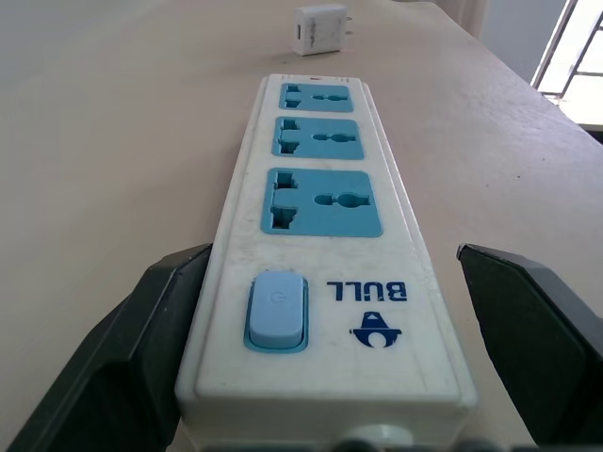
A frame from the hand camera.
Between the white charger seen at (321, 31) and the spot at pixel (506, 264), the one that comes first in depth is the spot at pixel (506, 264).
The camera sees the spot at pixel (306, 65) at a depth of 30.4 centimetres.
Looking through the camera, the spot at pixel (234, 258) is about 8.7 centimetres away.
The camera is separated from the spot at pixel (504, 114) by 24.5 centimetres.
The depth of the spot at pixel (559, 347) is 6.4 centimetres.
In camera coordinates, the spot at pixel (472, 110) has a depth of 25.0 centimetres.
